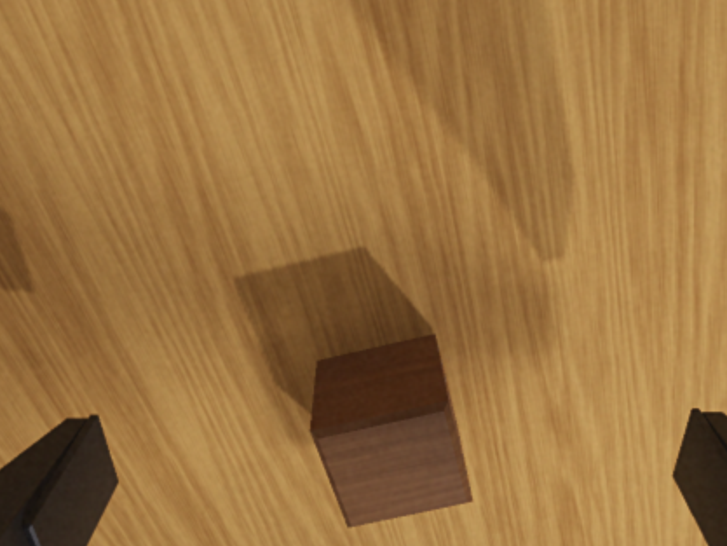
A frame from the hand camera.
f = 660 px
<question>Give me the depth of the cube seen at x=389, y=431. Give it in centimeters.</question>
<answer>12.6 cm</answer>
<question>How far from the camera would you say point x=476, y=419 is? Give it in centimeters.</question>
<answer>16.0 cm</answer>
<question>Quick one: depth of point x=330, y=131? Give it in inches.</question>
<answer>5.1 in</answer>
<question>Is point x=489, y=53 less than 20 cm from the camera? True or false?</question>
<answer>true</answer>
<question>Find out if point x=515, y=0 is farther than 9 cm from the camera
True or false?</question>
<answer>true</answer>
